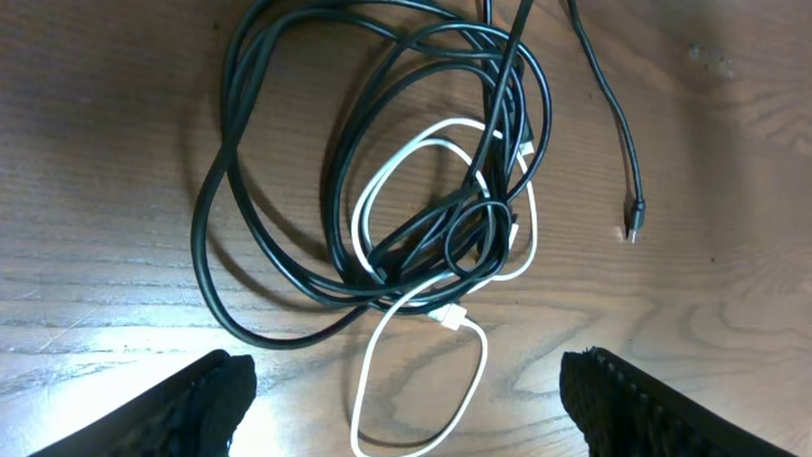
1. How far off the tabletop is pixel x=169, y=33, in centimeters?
It's 0.0 centimeters up.
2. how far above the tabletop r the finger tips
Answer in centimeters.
I'd estimate 11.1 centimeters.
